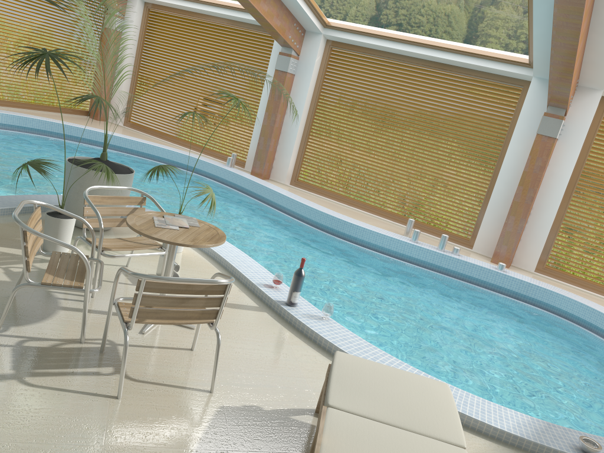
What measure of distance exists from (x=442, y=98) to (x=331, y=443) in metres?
8.43

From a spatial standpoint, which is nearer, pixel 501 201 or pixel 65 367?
pixel 65 367

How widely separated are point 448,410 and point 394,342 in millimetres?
2435

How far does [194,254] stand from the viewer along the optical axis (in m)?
5.40

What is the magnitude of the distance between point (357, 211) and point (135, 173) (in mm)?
4187

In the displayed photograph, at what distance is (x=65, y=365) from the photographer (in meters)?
3.03

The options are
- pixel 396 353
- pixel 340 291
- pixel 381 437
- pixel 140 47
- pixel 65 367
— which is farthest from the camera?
pixel 140 47

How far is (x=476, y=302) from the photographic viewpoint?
7210 mm

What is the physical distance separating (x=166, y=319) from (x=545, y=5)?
6.00m

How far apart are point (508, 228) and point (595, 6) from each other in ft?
11.9

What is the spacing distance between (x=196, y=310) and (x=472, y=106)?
25.7 ft

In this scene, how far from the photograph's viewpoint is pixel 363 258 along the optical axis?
7947mm

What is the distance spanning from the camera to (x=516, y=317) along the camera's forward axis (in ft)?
23.1

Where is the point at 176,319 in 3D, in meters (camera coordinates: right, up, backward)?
(-0.72, -0.54, -3.00)

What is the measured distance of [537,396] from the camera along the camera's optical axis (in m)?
4.85

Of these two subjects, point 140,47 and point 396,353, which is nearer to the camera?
point 396,353

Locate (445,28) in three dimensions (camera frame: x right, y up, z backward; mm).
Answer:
(4592, 6346, -16725)

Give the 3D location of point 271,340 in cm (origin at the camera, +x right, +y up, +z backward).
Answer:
(-24, -87, -400)

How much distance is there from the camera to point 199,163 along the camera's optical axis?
10.8 m

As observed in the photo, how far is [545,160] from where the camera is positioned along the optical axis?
27.0 feet

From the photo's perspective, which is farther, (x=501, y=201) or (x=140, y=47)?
(x=140, y=47)

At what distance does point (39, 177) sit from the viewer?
25.0ft

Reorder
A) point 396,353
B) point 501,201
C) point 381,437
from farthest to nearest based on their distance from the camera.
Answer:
point 501,201, point 396,353, point 381,437
